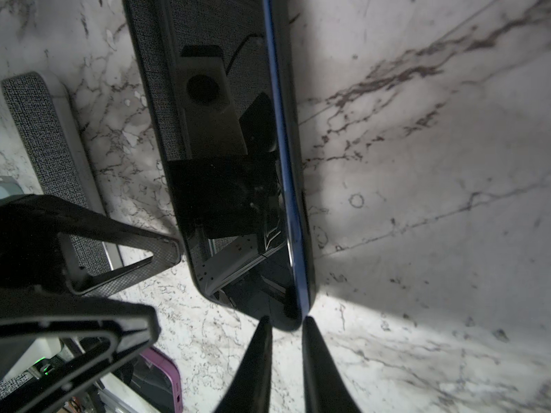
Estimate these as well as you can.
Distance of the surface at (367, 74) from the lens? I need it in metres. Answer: 0.072
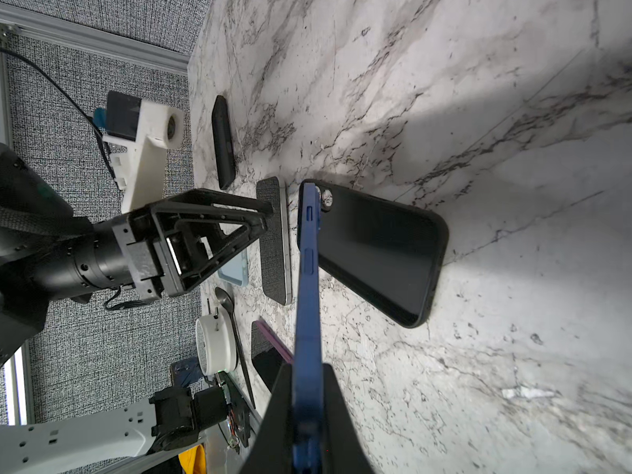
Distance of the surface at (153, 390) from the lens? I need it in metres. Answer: 0.750
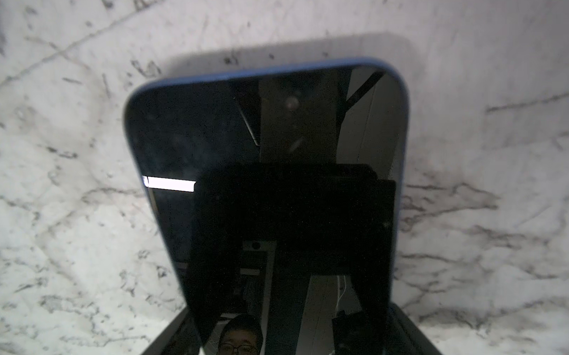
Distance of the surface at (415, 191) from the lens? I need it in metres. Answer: 0.074
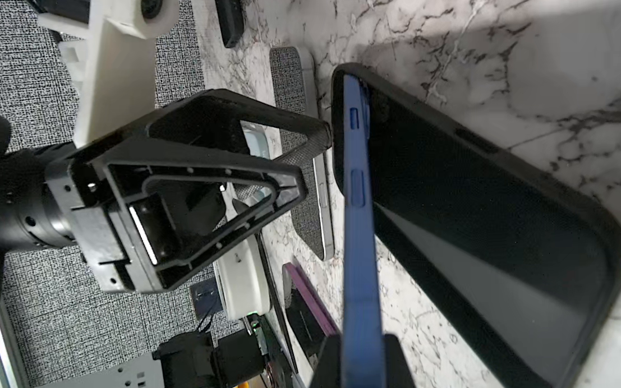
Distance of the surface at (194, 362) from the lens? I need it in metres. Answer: 0.537
